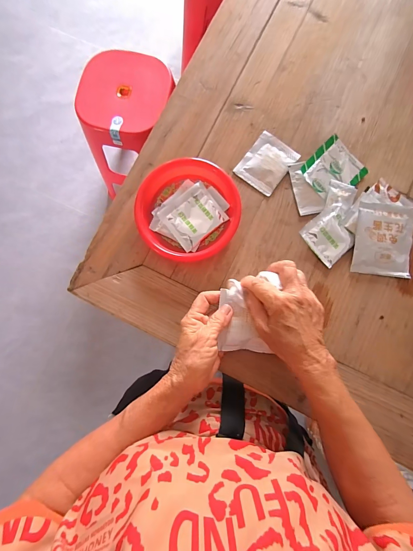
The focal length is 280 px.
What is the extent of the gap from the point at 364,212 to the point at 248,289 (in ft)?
0.636

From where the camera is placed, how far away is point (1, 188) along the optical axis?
4.262 feet

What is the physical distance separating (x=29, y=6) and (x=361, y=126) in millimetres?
1943

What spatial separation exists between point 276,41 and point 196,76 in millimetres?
136

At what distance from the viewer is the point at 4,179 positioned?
130.5cm

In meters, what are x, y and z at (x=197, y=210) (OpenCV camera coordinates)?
(-0.012, -0.091, 0.390)

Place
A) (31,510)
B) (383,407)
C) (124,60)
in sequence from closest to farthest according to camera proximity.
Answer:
(31,510) → (383,407) → (124,60)

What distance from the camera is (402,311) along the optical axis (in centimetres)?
37.5

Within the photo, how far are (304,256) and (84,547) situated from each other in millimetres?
376

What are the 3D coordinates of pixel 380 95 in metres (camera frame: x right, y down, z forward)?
(0.259, -0.268, 0.416)

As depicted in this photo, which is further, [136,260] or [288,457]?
[136,260]

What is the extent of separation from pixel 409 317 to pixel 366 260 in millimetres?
95

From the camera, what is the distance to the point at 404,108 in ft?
1.353

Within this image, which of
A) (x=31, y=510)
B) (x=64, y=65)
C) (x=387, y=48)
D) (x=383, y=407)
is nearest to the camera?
(x=31, y=510)

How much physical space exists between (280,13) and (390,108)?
22.9 centimetres

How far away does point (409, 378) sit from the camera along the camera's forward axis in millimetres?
364

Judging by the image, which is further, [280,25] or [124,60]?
[124,60]

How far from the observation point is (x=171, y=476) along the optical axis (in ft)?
0.798

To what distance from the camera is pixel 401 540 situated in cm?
23.7

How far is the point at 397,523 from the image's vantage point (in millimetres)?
256

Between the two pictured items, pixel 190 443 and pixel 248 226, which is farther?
pixel 248 226

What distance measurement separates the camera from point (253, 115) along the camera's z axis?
0.418 meters

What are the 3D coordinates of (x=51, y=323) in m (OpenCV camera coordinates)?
(-0.671, 0.206, 1.211)
